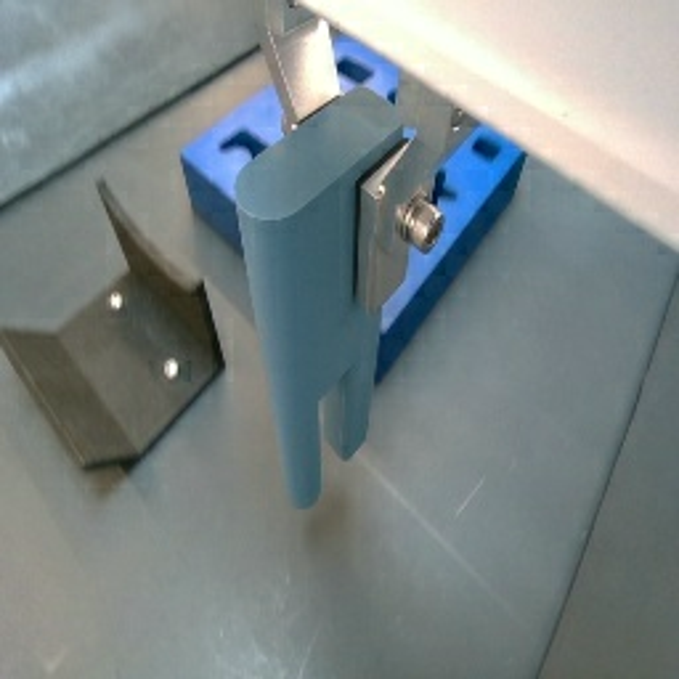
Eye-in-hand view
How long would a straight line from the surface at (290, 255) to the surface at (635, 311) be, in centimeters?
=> ~35.6 centimeters
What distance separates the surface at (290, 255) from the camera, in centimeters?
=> The depth is 11.5 centimeters.
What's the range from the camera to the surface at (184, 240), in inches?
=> It's roughly 15.1 inches from the lens.
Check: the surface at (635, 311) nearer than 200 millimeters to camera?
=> No.
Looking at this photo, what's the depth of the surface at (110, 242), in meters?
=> 0.382 meters or so.
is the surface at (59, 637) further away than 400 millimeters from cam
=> No.
